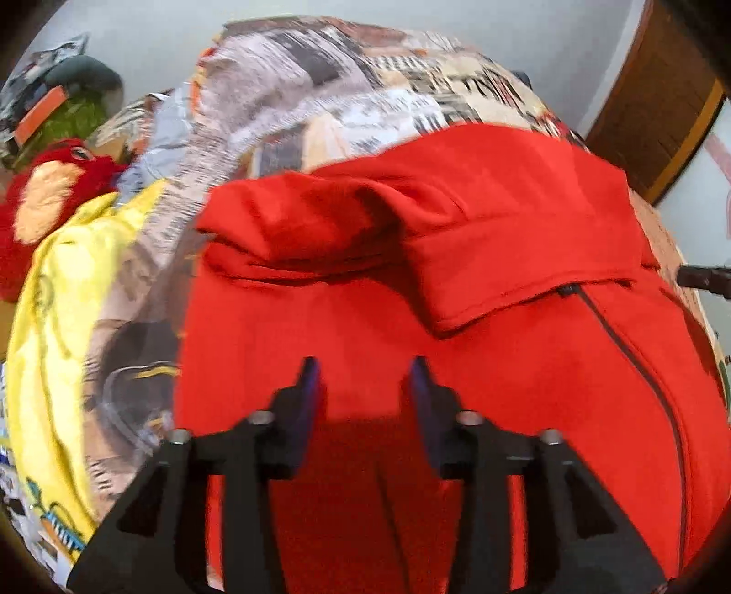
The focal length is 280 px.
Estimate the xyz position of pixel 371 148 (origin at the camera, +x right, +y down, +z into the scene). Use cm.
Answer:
(0.6, -16.6, 28.8)

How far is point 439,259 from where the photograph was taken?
15.2cm

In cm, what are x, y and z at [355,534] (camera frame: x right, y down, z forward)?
(-0.5, 12.1, 10.3)

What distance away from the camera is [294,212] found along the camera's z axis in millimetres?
178

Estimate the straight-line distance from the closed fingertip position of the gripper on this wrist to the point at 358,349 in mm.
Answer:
30

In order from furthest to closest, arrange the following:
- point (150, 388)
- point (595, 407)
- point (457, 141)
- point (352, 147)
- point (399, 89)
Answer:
point (399, 89)
point (352, 147)
point (457, 141)
point (150, 388)
point (595, 407)

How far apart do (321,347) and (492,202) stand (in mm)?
145

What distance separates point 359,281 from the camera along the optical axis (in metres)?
0.185

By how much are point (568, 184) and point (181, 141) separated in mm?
477

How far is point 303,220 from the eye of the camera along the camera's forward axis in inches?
6.92

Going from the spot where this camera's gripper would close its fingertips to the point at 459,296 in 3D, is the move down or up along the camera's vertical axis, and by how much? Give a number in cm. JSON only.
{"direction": "up", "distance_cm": 3.4}

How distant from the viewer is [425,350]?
15.3 centimetres

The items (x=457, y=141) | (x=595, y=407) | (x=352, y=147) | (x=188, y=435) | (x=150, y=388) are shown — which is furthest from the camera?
(x=352, y=147)

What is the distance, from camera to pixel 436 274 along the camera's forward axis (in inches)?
6.00

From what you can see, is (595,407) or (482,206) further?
(482,206)

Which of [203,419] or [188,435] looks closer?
[188,435]

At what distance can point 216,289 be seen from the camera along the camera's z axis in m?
0.177

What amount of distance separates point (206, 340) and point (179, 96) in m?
0.424

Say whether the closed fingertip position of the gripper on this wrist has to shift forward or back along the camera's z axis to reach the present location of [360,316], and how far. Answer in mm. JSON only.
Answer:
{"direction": "forward", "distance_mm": 41}

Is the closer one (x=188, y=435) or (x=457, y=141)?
(x=188, y=435)

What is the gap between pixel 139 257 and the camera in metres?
0.192

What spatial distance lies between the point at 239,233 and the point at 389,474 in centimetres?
17.7

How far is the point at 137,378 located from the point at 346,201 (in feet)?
0.613

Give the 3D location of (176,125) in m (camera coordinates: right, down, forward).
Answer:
(-0.279, -0.248, 0.287)

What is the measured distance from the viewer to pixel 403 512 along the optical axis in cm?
10.8

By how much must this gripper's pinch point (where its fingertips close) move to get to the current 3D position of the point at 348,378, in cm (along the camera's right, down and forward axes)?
(-1.0, 1.2, 2.1)

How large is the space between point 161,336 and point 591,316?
305mm
